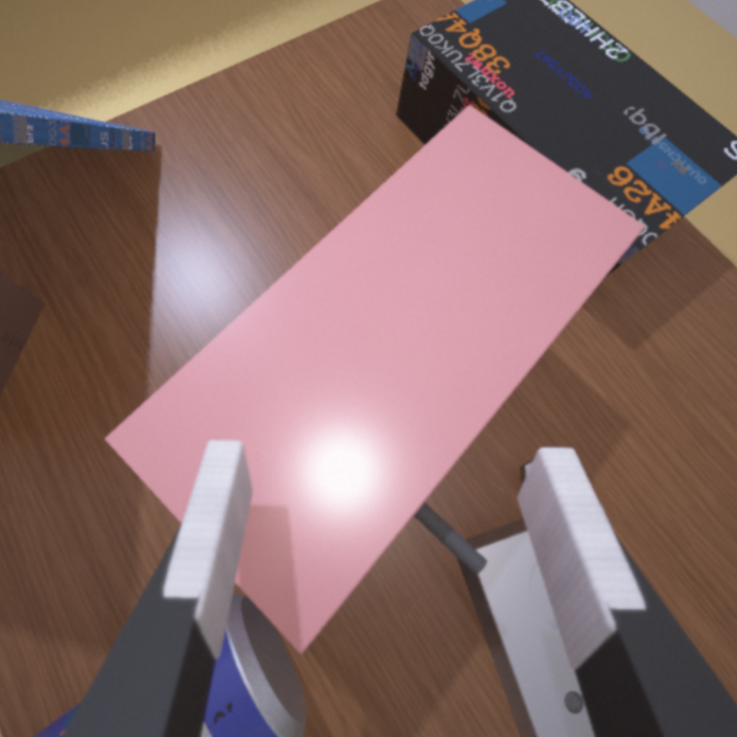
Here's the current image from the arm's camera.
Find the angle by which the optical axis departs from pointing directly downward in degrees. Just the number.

16

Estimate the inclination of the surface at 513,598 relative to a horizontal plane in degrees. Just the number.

0

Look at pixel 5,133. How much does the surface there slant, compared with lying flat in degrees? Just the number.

90

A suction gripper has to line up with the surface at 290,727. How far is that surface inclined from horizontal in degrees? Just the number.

61

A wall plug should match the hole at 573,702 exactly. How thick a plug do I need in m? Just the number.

0.007

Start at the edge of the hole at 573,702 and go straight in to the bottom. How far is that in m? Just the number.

0.008

